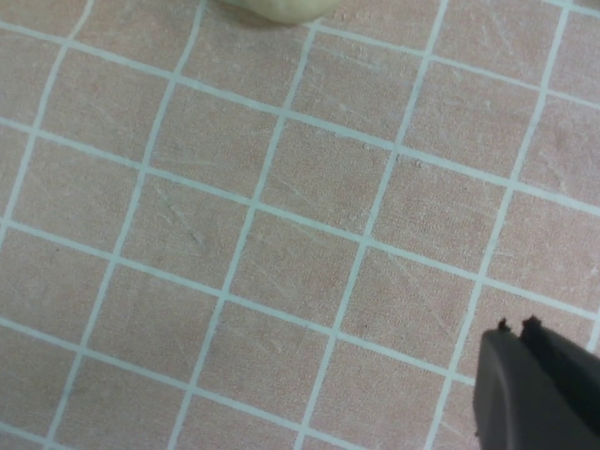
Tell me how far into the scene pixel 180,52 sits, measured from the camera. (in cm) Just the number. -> 24.5
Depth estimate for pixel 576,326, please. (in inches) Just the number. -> 9.1
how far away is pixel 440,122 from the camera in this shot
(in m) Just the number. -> 0.239
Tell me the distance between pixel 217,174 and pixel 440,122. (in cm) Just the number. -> 9.6
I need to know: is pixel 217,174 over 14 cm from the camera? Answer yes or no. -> Yes
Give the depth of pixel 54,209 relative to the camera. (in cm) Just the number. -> 24.3
